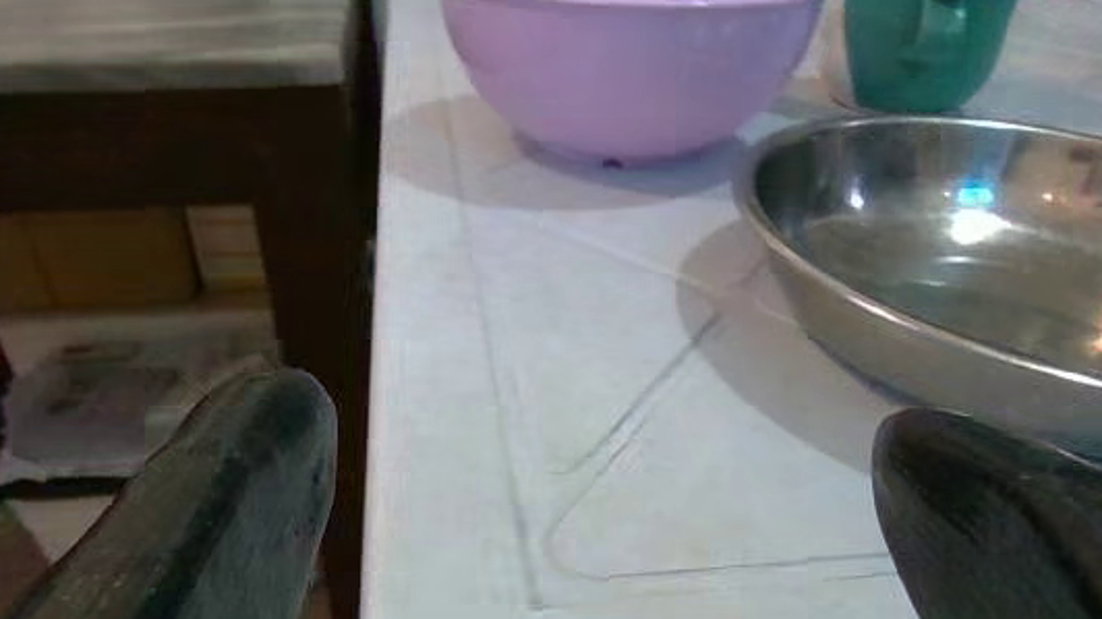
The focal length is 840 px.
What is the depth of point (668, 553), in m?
0.154
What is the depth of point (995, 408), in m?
0.169
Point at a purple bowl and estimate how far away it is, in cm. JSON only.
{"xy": [628, 40], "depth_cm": 25.2}
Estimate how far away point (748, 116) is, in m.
0.297
